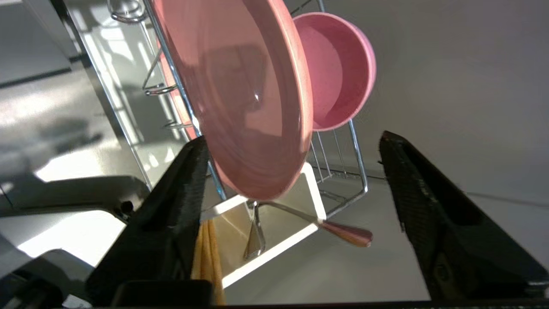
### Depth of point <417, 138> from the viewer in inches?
15.9 in

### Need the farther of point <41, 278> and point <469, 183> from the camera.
point <41, 278>

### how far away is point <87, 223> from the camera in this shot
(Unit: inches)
19.8 in

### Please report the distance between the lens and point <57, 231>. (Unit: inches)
19.1 in

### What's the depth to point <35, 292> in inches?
18.6 in

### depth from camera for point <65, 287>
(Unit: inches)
19.6 in

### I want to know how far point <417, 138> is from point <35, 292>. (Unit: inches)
26.5 in

